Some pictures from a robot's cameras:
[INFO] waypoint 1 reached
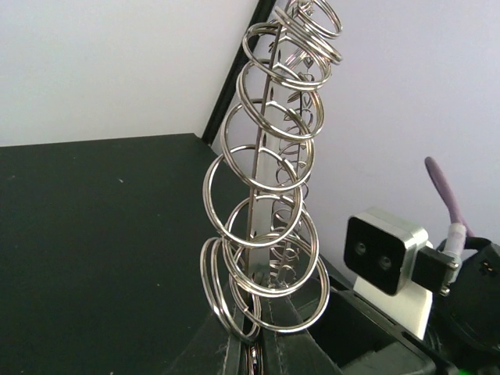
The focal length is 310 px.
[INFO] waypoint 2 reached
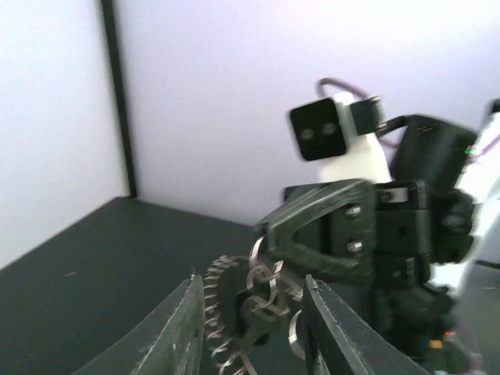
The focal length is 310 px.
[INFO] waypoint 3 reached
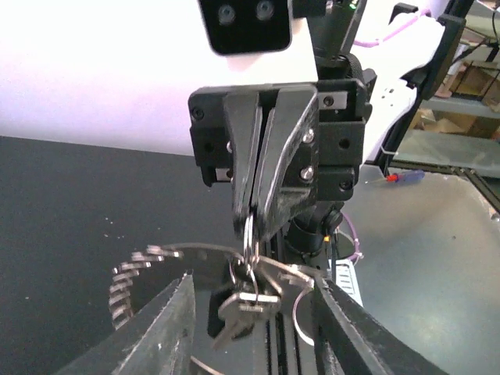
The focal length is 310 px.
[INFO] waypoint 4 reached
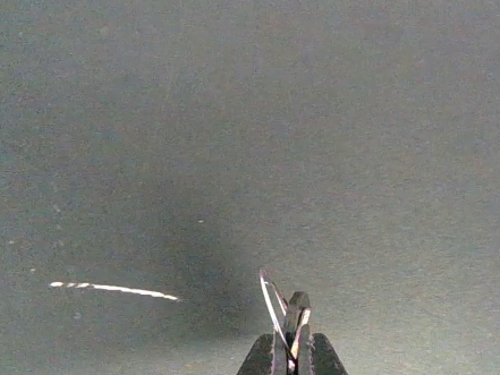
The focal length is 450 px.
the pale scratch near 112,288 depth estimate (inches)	6.0
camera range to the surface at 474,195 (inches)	6.9
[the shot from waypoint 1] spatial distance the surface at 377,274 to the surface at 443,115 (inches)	20.7
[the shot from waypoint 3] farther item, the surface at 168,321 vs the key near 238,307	key near 238,307
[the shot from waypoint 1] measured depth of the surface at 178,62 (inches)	27.6
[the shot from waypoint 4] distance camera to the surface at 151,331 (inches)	6.0
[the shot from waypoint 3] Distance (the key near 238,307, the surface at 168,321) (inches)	1.8
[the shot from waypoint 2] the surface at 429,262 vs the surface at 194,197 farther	surface at 194,197
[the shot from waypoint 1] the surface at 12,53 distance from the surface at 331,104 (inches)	23.9
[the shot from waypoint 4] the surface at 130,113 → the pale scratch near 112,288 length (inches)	2.4
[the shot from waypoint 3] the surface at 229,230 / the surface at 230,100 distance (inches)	16.8
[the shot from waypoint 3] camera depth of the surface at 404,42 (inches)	14.6
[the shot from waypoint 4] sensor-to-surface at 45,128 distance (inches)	6.4
